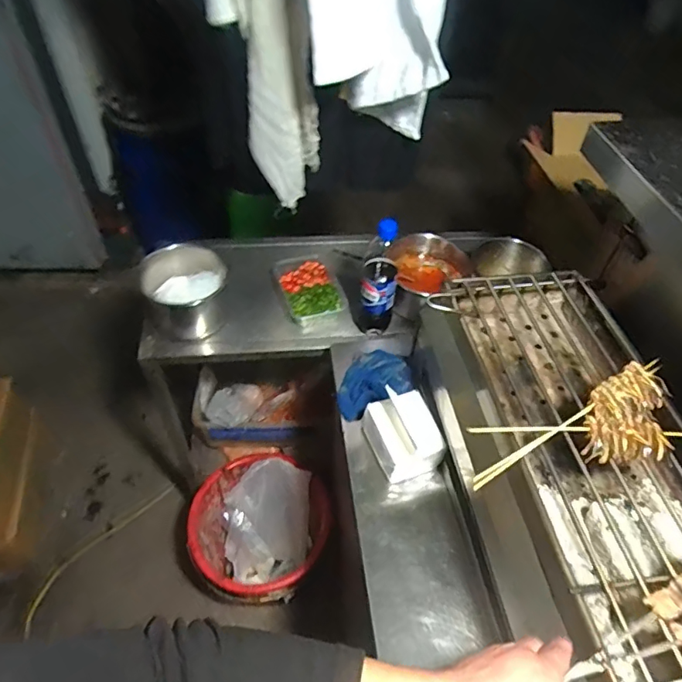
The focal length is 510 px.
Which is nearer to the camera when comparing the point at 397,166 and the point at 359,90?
the point at 359,90

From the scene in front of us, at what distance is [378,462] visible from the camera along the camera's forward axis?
30.19 inches

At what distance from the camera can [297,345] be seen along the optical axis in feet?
3.162

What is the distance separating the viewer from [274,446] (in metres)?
1.379

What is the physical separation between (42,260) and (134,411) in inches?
35.97

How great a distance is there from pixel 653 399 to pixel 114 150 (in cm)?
205.7

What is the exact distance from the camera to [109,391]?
6.038 ft

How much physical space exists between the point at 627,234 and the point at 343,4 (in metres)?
0.508

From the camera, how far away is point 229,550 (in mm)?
1356

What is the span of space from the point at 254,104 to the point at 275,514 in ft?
3.231

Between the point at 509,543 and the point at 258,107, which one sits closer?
the point at 509,543

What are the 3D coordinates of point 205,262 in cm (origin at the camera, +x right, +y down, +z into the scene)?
(-27.1, -15.7, 101.9)

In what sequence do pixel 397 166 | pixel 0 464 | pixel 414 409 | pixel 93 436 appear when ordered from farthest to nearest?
pixel 93 436
pixel 0 464
pixel 397 166
pixel 414 409

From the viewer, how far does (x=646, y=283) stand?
2.375 feet

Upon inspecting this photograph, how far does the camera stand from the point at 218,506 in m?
1.315

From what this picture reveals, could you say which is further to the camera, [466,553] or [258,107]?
[258,107]

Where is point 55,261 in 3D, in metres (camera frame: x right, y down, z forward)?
(-1.274, -0.353, 2.277)

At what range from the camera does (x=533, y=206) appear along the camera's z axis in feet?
3.886

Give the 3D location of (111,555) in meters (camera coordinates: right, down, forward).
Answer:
(-0.686, 0.642, 1.528)

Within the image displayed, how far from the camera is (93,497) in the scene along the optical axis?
5.047ft

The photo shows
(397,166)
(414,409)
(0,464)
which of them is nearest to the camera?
(414,409)

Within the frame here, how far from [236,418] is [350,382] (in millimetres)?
489

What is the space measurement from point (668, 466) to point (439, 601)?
33.1cm
